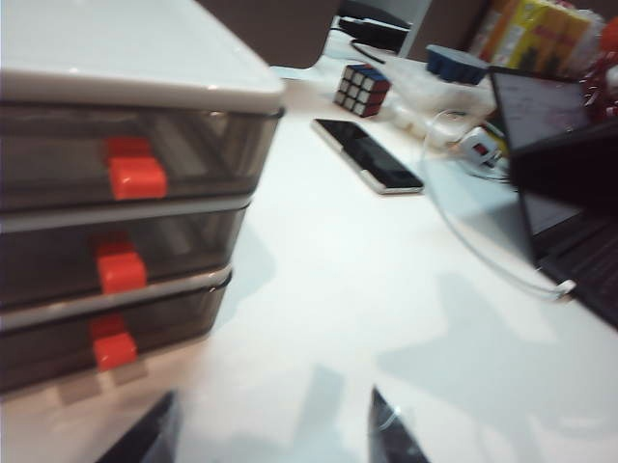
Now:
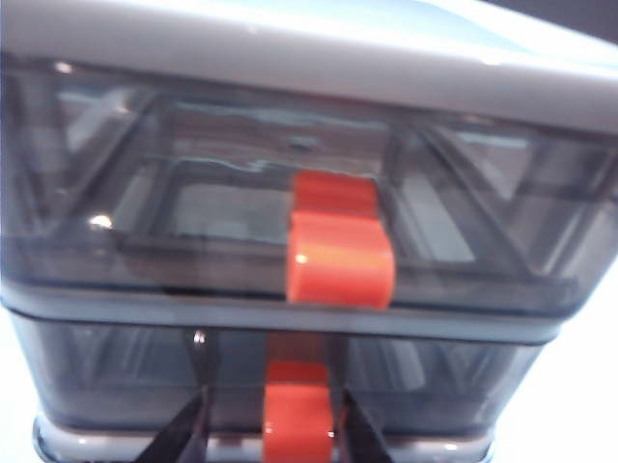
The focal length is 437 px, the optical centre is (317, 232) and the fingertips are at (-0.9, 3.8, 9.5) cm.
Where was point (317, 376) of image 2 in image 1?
[129, 246]
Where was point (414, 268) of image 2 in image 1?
[174, 180]
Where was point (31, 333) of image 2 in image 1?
out of view
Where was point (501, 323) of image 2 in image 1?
[222, 200]
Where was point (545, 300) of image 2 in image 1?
[240, 186]
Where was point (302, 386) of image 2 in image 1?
[120, 253]
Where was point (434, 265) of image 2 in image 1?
[185, 177]
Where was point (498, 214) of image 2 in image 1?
[217, 145]
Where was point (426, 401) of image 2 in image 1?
[193, 252]
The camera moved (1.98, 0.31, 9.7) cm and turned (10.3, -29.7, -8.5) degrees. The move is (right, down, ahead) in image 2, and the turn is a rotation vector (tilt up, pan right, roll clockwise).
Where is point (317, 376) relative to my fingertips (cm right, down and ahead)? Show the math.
Same point in image 1: (129, 246)
Lens distortion: small
Corrected for the turn = (129, 246) rotated by (-10.3, 29.7, 8.5) degrees = (359, 313)
Parallax in y = 313 - 376 = -63 px
Pixels from centre = 313 - 232 = 81 px
Depth = (focal length * move down - pixels from centre * move ahead) / parallax = (437 * 0.31 - 81 * 9.7) / (-63) = (135.47 - 785.7) / (-63) = -650.23 / (-63) = 10.3 cm
Right of the camera = (x - centre x) * depth / focal length = (317 - 317) * 10.3 / 437 = 0.0 cm
Down from the camera = (y - centre y) * depth / focal length = (376 - 232) * 10.3 / 437 = 3.4 cm
From the fingertips = (right, down, depth) - fingertips = (0.0, 3.4, 10.3) - (-0.9, 3.8, 9.5) = (0.9, -0.4, 0.8) cm
Would the fingertips close on that exact spot? maybe
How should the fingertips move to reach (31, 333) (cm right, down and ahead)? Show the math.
Same point in image 1: out of view, so can't triangulate
Depth by eye ~ 9.3 cm
Right of the camera = (x - centre x) * depth / focal length = (31 - 317) * 9.3 / 437 = -6.1 cm
Down from the camera = (y - centre y) * depth / focal length = (333 - 232) * 9.3 / 437 = 2.1 cm
From the fingertips = (right, down, depth) - fingertips = (-6.1, 2.1, 9.3) - (-0.9, 3.8, 9.5) = (-5.2, -1.7, -0.2) cm
Would the fingertips close on that exact spot? no
